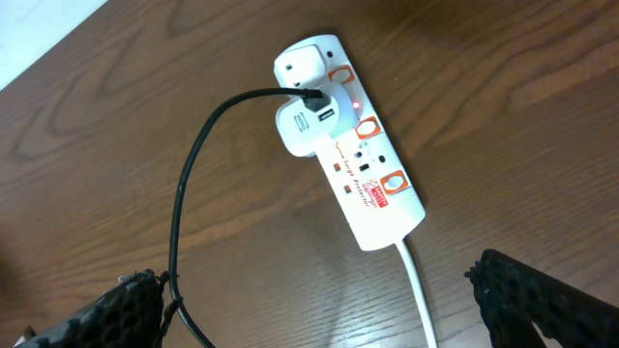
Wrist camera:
- delta depth the spot at (26, 43) vs the white adapter at (308, 127), in inches? Answer in JSON.
- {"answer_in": 6.4}
- hey which is further back, the spot at (499, 132) or the spot at (249, 281)
Answer in JSON.
- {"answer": "spot at (249, 281)"}
- How far is the spot at (499, 132) away from the white adapter at (308, 127), in inches? Answer in JSON.
- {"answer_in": 6.6}
- Would you say the socket at (372, 184) lies more than 8 in from where the camera is? Answer in JSON.
- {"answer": true}
- farther from camera: the spot at (386, 120) or the spot at (148, 296)? Answer in JSON.
- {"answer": "spot at (386, 120)"}
